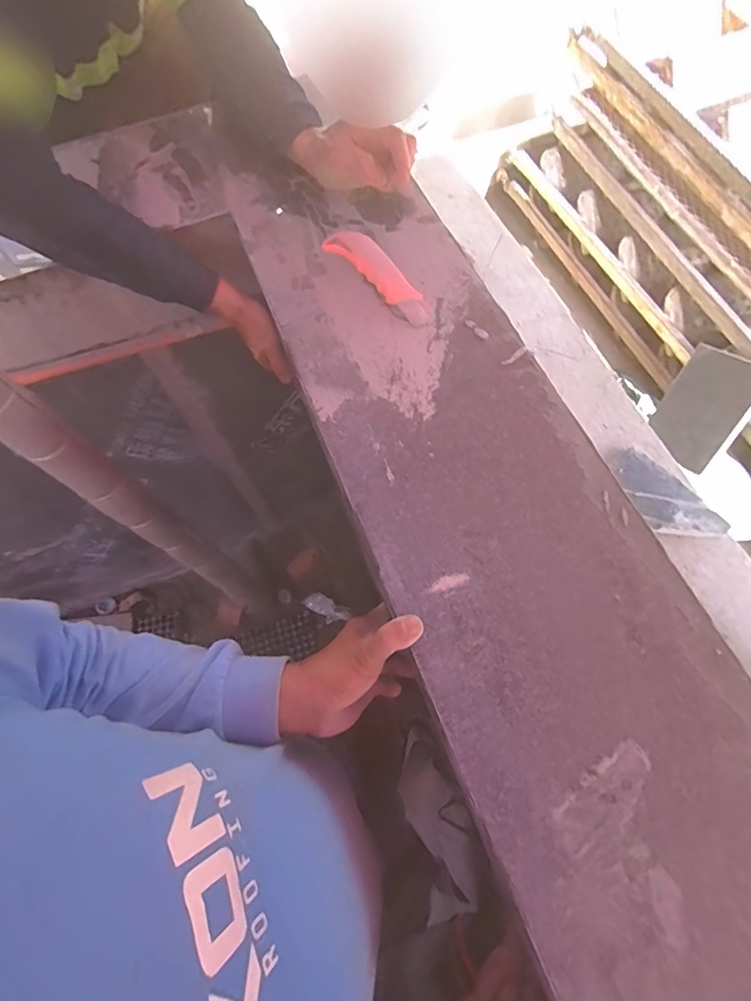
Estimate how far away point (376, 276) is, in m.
0.478
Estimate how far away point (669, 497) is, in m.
0.815
